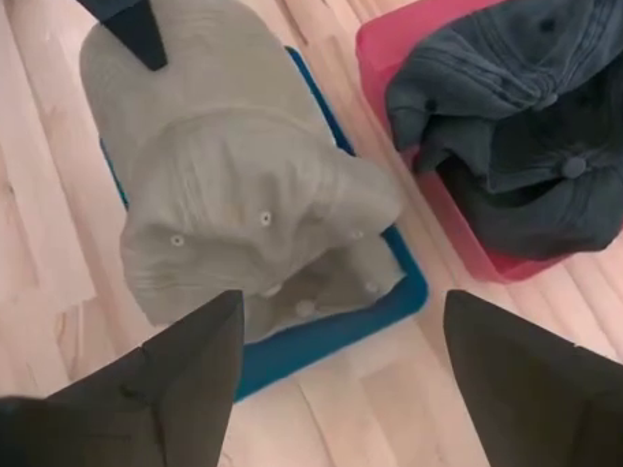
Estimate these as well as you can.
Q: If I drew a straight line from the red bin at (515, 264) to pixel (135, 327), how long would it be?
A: The segment joining the red bin at (515, 264) and pixel (135, 327) has a length of 0.325 m.
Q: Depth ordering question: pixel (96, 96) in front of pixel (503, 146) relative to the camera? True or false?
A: true
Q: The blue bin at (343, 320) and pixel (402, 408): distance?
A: The distance from the blue bin at (343, 320) to pixel (402, 408) is 0.088 m.
